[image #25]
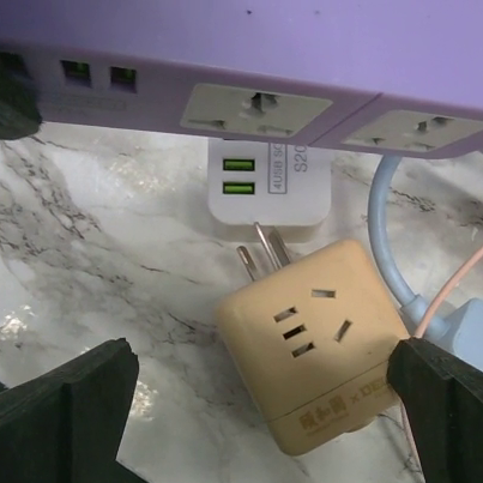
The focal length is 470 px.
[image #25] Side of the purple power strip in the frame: left.
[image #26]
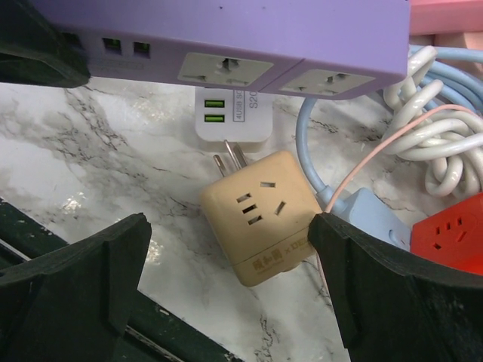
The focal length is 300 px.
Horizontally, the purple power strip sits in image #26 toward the left.
